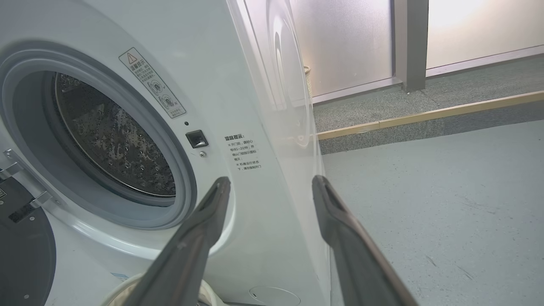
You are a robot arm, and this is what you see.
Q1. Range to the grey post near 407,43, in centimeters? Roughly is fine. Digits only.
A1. 91

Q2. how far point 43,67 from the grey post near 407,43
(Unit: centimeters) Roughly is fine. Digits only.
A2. 117

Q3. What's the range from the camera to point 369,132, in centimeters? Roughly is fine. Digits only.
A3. 91

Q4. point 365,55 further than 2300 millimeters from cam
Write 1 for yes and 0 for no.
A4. 0

